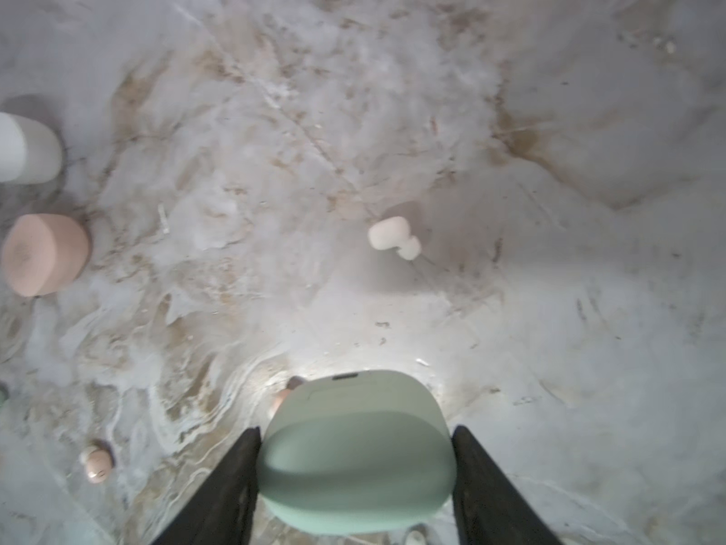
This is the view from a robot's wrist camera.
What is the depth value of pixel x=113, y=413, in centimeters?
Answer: Roughly 23.7 cm
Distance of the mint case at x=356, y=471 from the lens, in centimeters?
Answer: Roughly 8.2 cm
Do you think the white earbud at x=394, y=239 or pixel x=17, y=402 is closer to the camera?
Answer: The white earbud at x=394, y=239
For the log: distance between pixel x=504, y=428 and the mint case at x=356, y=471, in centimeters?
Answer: Roughly 12.3 cm
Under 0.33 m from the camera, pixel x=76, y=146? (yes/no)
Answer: Yes
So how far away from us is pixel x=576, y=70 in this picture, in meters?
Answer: Roughly 0.139 m
